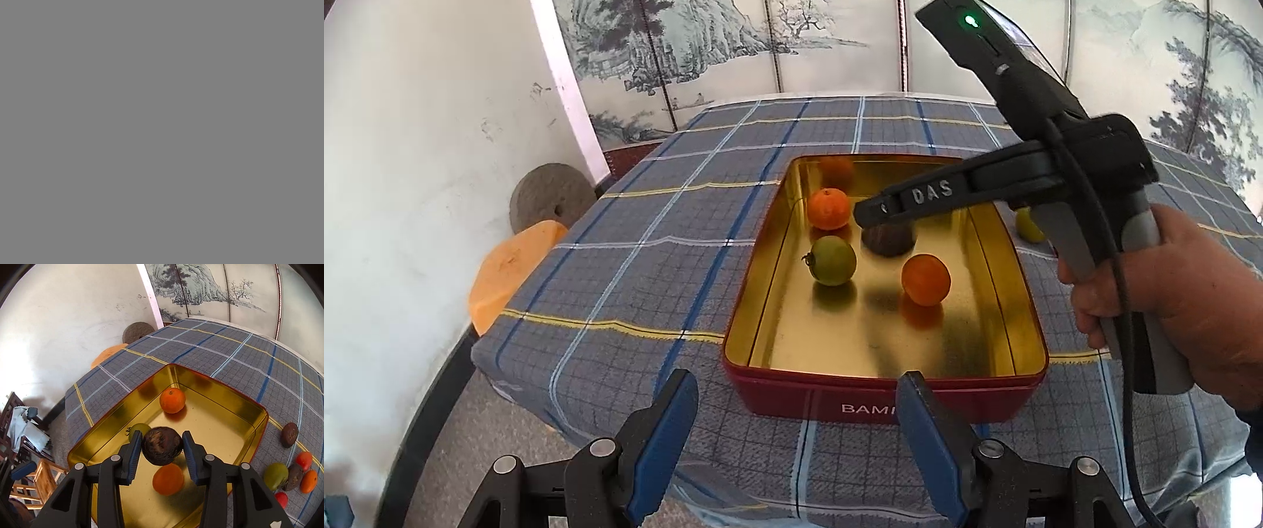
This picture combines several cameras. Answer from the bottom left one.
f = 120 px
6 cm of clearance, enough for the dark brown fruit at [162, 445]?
Yes.
